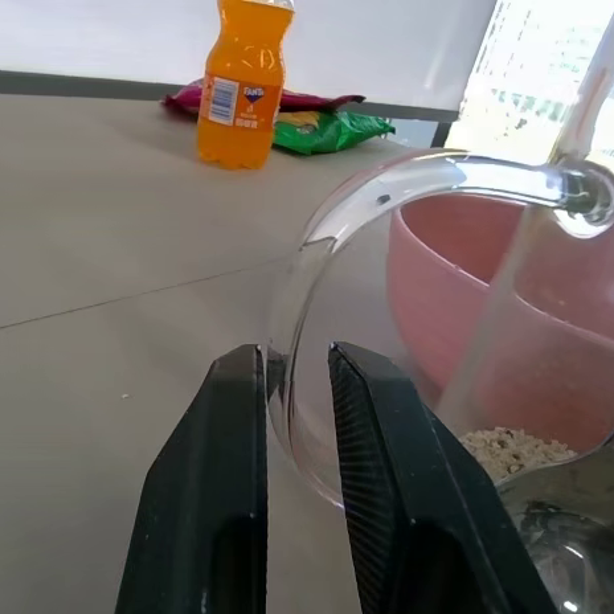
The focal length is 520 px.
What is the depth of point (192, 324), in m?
0.206
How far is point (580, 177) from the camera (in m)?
0.086
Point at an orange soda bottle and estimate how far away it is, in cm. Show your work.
Pixel: (244, 82)
Opposite edges: (204, 76), (283, 89)
Span in the image = √((283 - 204)² + (89 - 76)²) = 80 px
Physical span ≈ 6.2 cm
Distance from the camera = focal length × physical span / span in the image = 520 × 6.2 / 80 = 40.3 cm
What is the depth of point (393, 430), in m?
0.067
